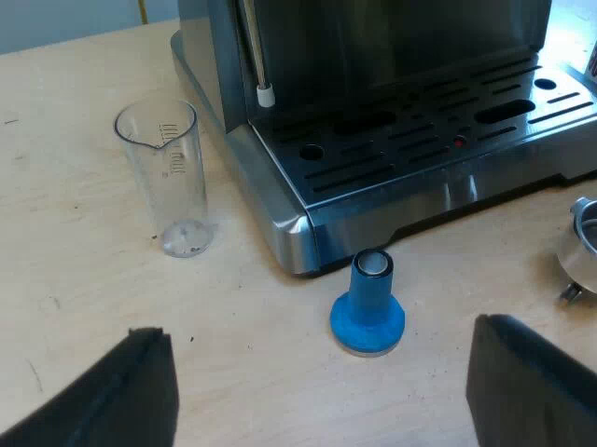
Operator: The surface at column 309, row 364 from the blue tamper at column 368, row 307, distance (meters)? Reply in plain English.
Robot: Straight line: 0.058m.
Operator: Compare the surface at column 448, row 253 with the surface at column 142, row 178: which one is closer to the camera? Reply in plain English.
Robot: The surface at column 142, row 178 is closest.
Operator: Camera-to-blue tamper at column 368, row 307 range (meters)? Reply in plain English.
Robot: 0.354m, roughly.
